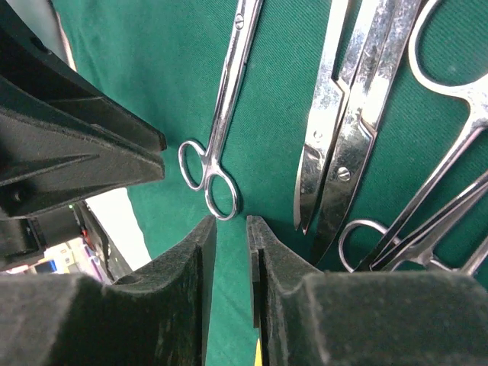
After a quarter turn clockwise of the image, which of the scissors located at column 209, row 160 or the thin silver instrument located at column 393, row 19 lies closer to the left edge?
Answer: The scissors.
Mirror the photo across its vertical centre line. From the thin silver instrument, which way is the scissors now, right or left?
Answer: Right.
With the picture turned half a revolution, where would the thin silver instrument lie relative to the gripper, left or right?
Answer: Left.
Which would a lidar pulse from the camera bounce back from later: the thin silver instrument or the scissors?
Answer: The scissors.
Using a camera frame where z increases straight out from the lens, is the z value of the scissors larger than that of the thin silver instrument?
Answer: Yes.
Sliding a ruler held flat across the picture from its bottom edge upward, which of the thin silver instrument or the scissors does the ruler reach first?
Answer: The scissors.
